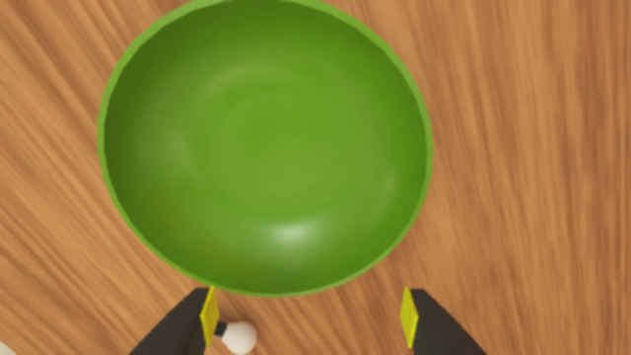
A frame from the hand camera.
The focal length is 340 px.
Query: If the end effector travels 0.1 m straight along where it's pointed, does it stop short of the bulb at pixel (237,335)?
Result: nope
Query: If the end effector travels 0.058 m straight along where it's pointed, does it stop short of the bowl at pixel (265,145)?
Result: yep
Query: If the end effector travels 0.2 m straight along where it's pointed, does it stop short of the surface at (308,230)?
Result: nope
